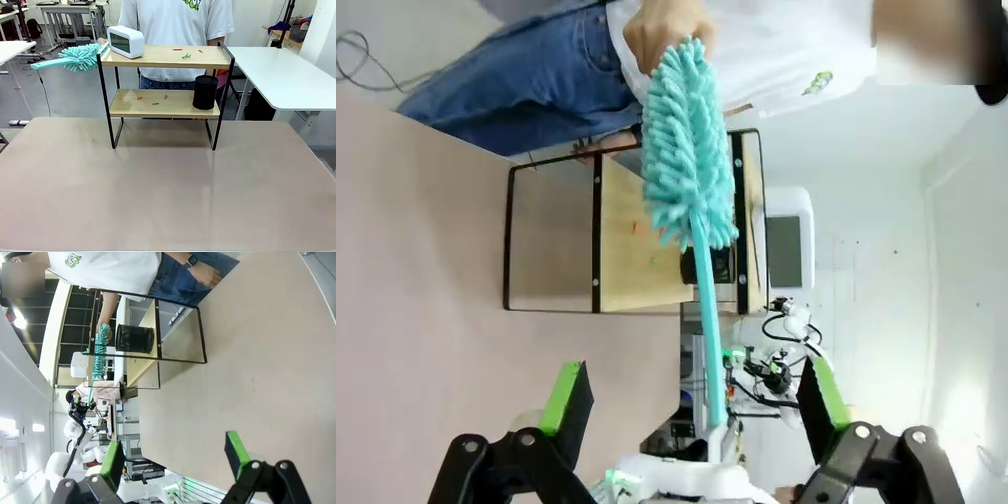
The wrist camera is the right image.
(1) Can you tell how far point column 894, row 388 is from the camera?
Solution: 3.13 m
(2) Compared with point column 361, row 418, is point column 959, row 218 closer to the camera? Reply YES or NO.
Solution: NO
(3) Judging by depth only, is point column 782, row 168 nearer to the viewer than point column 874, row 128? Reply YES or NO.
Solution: NO
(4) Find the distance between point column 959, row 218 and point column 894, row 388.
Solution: 1.75 m
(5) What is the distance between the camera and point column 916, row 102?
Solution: 1.98 m
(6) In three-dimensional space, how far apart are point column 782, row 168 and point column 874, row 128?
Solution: 1.24 m
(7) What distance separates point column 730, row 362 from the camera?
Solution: 2.56 m
